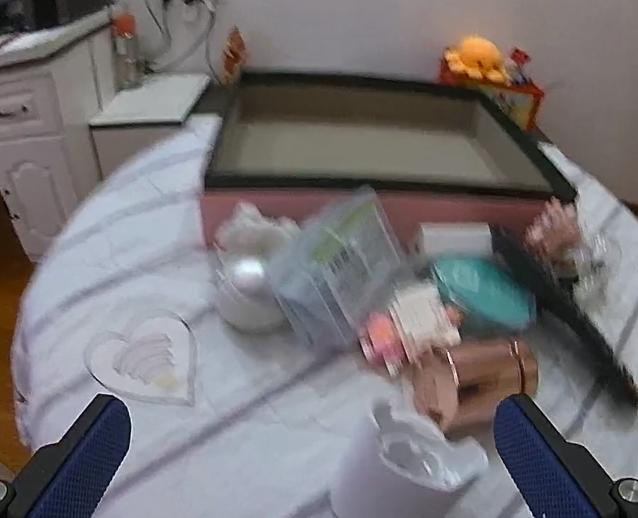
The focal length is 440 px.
I'm wondering how far the spot at pixel (574,284) is from the spot at pixel (42,204). Measure in mm. 1338 millimetres
100 millimetres — is the spot at pixel (574,284) closer than that to the camera? Answer yes or no. no
What distance is there between the spot at pixel (220,370) and the spot at pixel (295,345)? Measure in mm. 45 millimetres
What's the depth of the spot at pixel (295,345) in this frame? Measure in mm. 246 millimetres
Which one's further back, the spot at pixel (42,204) or the spot at pixel (636,454)? the spot at pixel (42,204)
What's nearer the camera in this picture, the spot at pixel (73,78) or the spot at pixel (580,14)? the spot at pixel (73,78)
